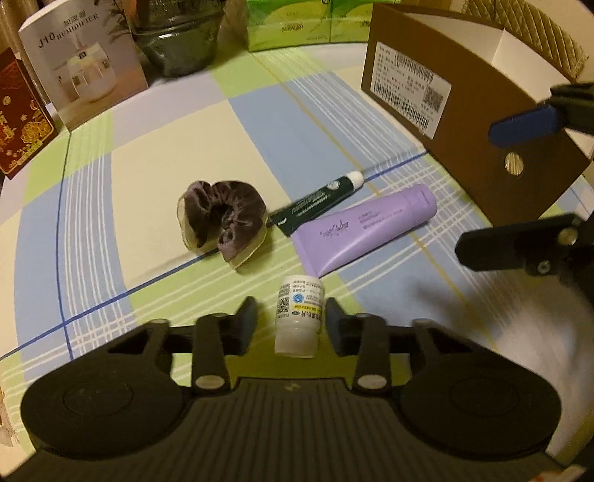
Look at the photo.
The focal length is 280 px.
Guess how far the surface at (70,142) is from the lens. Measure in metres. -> About 0.263 metres from the camera.
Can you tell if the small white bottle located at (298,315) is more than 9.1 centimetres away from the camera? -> yes
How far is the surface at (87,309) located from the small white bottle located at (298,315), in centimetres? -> It comes to 16.7 centimetres.
